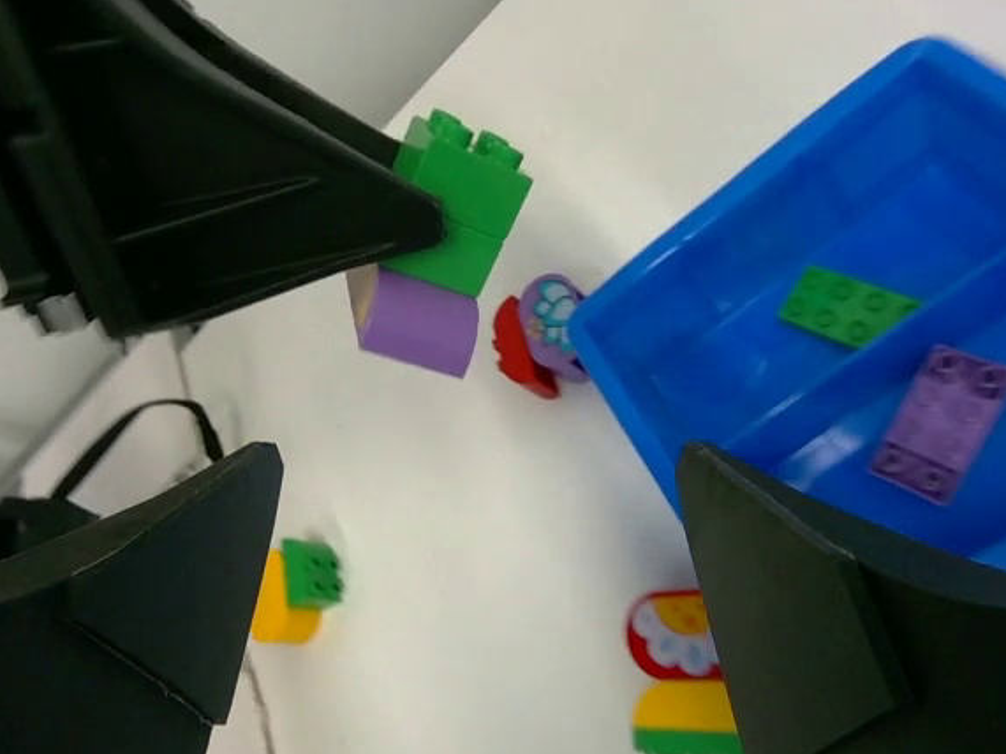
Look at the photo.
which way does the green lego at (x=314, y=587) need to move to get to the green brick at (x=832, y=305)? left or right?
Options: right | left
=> right
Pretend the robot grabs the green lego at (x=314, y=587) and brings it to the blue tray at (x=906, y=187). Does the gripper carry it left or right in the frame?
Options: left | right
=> right
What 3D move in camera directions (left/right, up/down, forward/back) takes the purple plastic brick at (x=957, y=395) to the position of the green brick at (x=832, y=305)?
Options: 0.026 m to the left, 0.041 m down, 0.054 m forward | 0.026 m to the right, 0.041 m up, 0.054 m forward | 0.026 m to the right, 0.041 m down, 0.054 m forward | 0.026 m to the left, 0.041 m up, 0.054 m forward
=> 0.026 m to the left, 0.041 m up, 0.054 m forward
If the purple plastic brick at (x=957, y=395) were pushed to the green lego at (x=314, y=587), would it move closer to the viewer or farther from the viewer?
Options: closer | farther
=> farther
